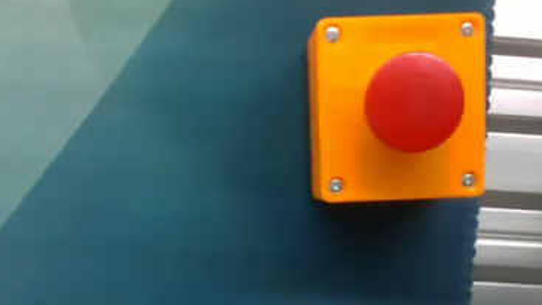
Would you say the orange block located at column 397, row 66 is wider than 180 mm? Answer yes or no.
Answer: No
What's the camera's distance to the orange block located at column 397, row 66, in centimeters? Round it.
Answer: 27 cm
